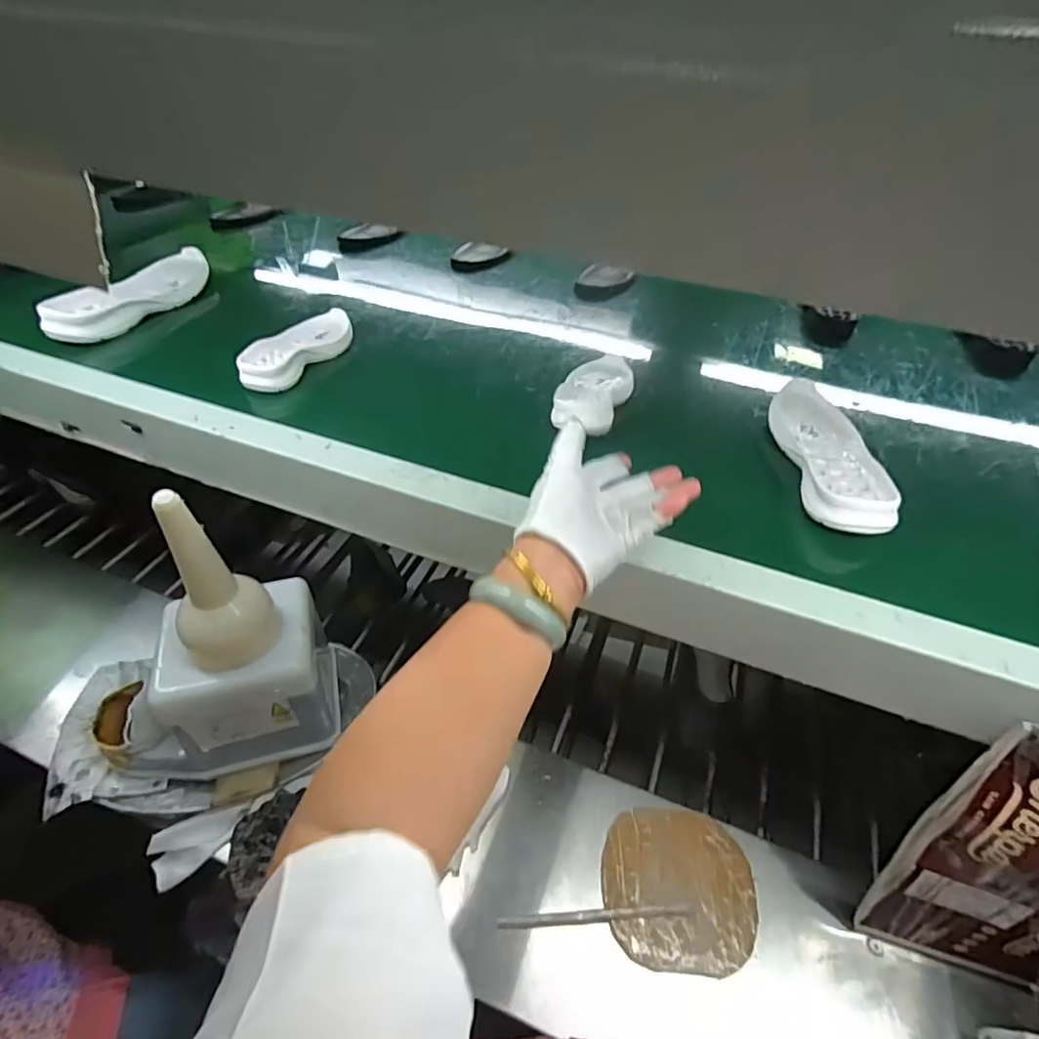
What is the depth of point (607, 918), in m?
0.549
